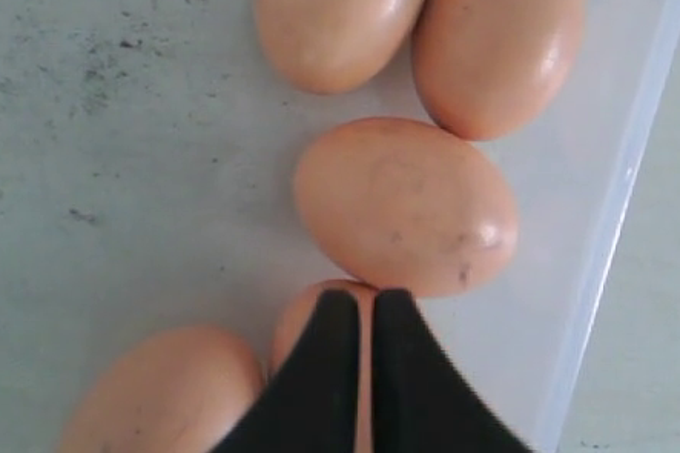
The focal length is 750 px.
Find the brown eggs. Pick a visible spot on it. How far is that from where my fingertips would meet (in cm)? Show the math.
Where the fingertips would meet: at (373, 342), depth ≈ 12.0 cm
Brown eggs: at (406, 208), depth ≈ 17.5 cm
Ahead = object depth - fingertip depth = 17.5 - 12.0 = 5.5 cm
Right of the fingertips ≈ 0.7 cm
Down from the fingertips ≈ -1.6 cm
Straight-line distance = sqrt(ahead^2 + right^2 + down^2) = sqrt(5.5^2 + 0.7^2 + (-1.6)^2) = 5.8 cm
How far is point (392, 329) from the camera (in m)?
0.101
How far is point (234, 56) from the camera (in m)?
0.206
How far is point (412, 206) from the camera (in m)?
0.175
